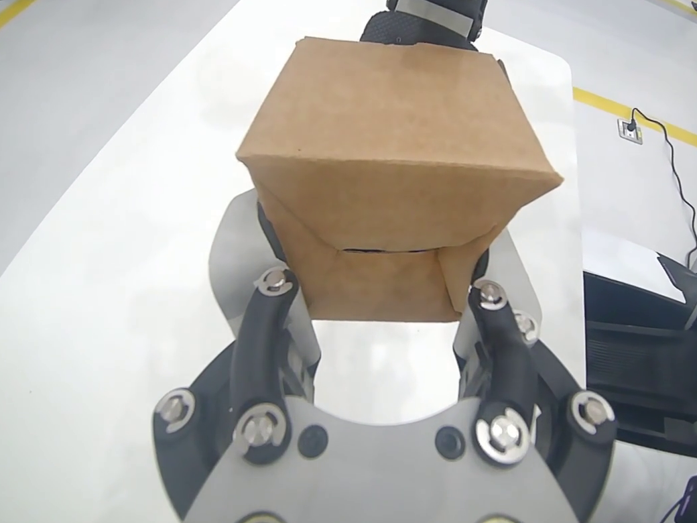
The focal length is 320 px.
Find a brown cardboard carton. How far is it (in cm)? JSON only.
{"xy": [387, 161], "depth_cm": 7.4}
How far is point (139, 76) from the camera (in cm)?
116.2
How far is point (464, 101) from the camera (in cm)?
9.7
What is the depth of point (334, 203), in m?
0.085
